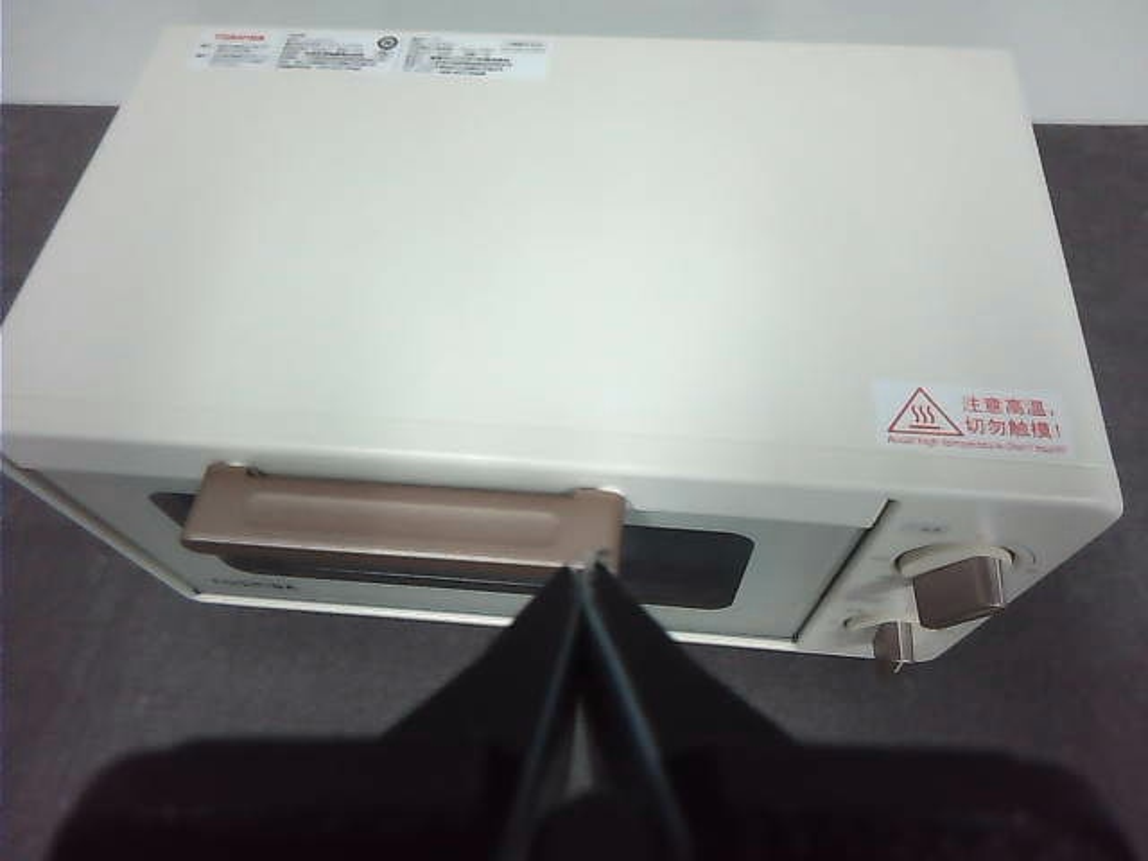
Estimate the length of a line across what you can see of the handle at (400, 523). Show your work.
Actual size ≈ 13.1 cm
Endpoints: (193, 509), (618, 539)
Size in the image = √((618 − 193)² + (539 − 509)²) = 426 px
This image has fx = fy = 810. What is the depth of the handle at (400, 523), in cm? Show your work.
Distance = focal length × actual size ÷ size in the image = 810 × 13.1 ÷ 426 = 24.9 cm
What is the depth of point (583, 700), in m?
0.118
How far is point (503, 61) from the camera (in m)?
0.329
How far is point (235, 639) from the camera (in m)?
0.418
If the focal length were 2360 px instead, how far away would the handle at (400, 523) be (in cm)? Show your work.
Distance = focal length × actual size ÷ size in the image = 2360 × 13.1 ÷ 426 = 72.6 cm
